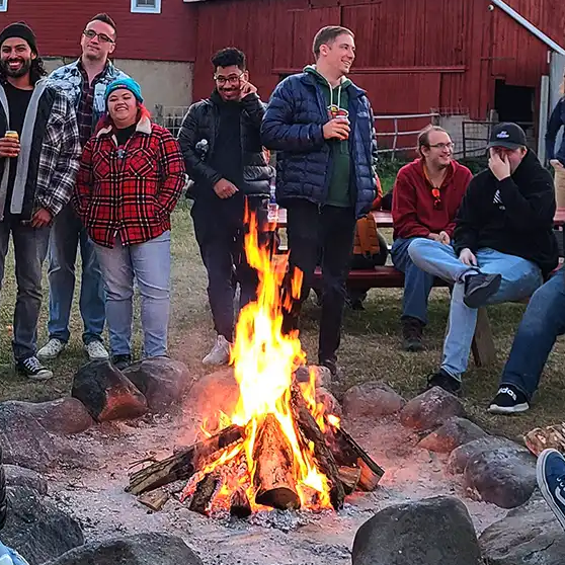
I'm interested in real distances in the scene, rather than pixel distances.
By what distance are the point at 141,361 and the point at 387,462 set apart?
170 cm

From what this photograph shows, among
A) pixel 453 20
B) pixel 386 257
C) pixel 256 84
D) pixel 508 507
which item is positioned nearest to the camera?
pixel 508 507

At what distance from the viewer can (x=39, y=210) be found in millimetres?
5918

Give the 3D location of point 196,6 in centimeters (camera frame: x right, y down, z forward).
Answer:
(-249, -802, 2761)

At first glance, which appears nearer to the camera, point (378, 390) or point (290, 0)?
point (378, 390)

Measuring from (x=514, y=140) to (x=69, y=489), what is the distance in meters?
3.55

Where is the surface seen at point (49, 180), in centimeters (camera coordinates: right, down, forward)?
(-146, -64, 594)

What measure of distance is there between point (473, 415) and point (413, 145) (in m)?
17.6

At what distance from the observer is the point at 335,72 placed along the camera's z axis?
19.5 ft

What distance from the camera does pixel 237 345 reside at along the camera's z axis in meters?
5.38

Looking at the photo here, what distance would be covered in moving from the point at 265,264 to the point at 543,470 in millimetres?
3441

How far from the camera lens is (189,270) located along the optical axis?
33.5ft

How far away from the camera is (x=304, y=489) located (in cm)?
418

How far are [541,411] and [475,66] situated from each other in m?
17.7

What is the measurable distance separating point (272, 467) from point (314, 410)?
2.45ft

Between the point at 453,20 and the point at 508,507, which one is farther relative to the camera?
the point at 453,20

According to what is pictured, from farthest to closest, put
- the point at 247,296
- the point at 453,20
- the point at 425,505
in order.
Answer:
1. the point at 453,20
2. the point at 247,296
3. the point at 425,505

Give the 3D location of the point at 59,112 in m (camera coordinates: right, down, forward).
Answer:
(-1.41, -1.07, 5.99)

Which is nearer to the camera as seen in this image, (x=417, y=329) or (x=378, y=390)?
(x=378, y=390)

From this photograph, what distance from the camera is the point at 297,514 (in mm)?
4019

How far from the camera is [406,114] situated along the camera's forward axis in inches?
915

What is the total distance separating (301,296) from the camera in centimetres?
617

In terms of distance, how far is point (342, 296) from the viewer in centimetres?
611
